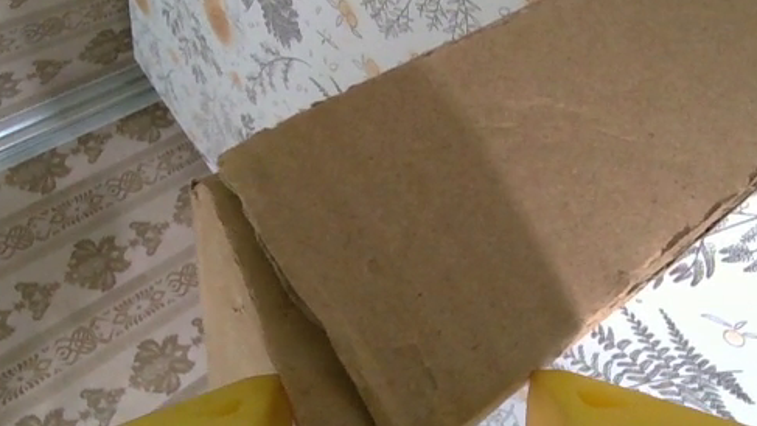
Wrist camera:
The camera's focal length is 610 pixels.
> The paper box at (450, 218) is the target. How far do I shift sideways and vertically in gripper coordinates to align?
0.6 centimetres right and 2.5 centimetres up
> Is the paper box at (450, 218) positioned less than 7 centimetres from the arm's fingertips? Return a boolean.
True
